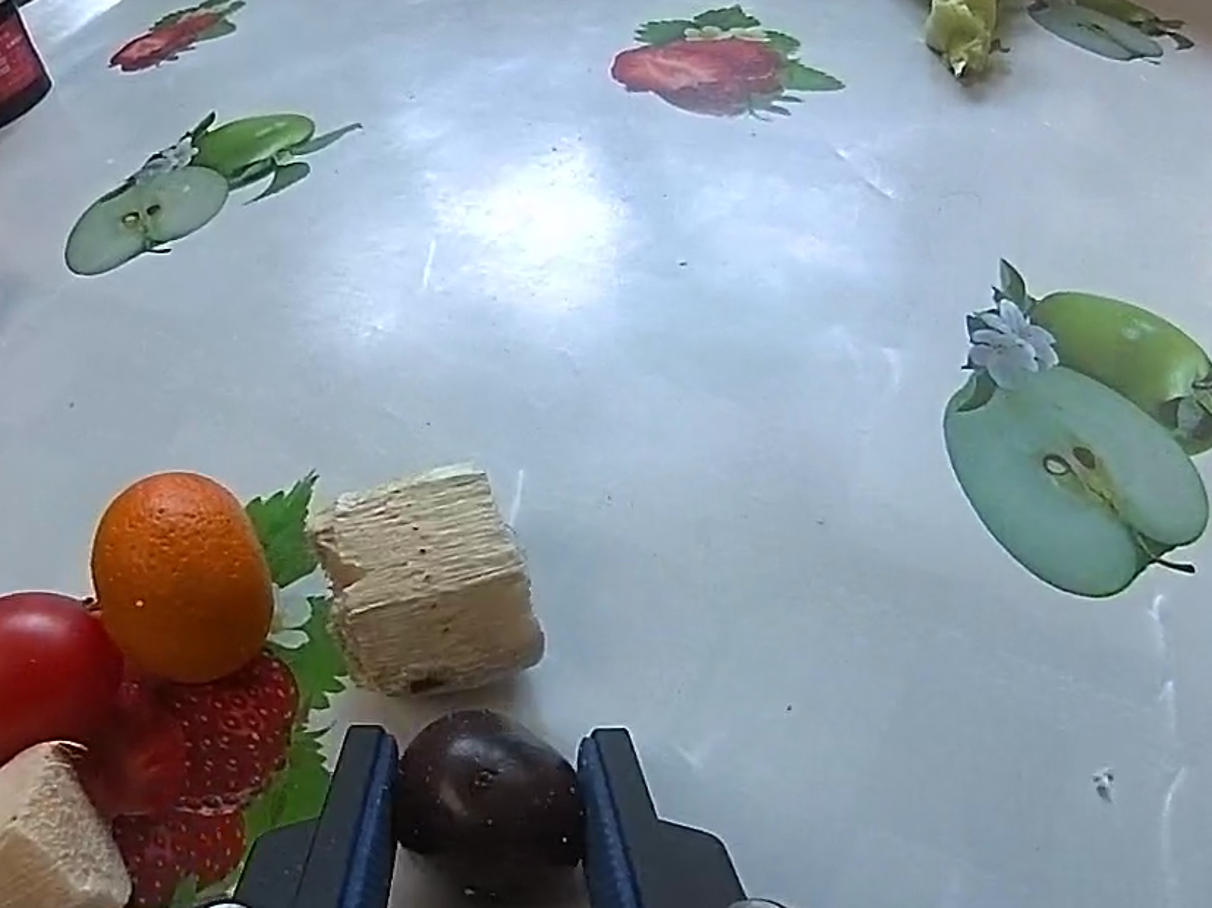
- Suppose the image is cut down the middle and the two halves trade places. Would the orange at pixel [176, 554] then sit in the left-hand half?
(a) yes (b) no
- b
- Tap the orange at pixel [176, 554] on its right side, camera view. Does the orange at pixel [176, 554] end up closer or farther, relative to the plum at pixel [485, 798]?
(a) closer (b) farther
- b
